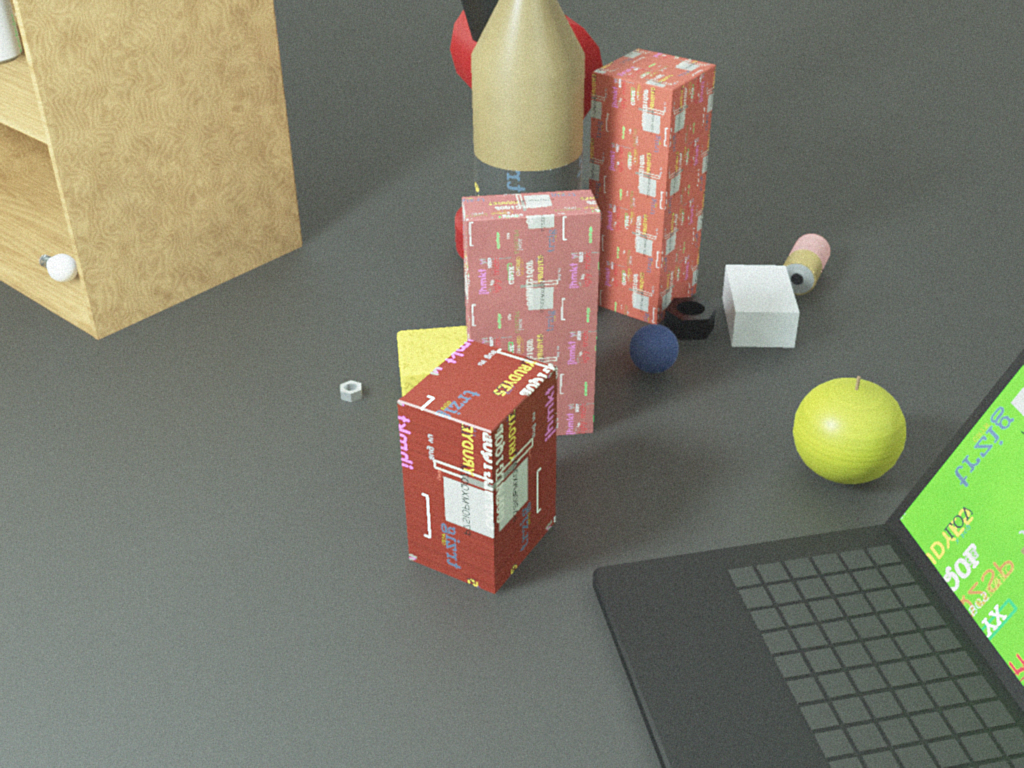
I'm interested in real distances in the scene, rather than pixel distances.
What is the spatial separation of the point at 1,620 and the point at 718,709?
443 millimetres

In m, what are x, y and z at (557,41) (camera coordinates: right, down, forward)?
(0.034, -0.256, 0.885)

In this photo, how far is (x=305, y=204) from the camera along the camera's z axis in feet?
4.062

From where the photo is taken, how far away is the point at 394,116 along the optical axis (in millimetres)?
1444

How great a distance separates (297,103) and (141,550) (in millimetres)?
832

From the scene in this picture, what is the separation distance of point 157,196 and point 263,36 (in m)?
0.169

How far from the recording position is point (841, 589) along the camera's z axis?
737mm

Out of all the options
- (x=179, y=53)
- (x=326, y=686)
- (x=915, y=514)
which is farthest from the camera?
(x=179, y=53)

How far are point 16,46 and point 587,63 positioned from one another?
0.514 metres

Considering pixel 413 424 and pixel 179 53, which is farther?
pixel 179 53

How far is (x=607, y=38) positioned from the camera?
1.687 metres

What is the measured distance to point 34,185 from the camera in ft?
4.163

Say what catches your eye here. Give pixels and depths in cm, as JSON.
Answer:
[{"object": "nut", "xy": [351, 391], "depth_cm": 93.2}]

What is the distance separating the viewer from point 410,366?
2.964 ft

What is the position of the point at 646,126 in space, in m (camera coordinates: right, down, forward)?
(0.107, -0.204, 0.939)

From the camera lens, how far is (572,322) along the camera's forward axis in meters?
0.840

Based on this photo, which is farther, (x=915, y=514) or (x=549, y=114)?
(x=549, y=114)

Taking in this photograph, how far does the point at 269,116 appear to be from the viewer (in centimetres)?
107.0
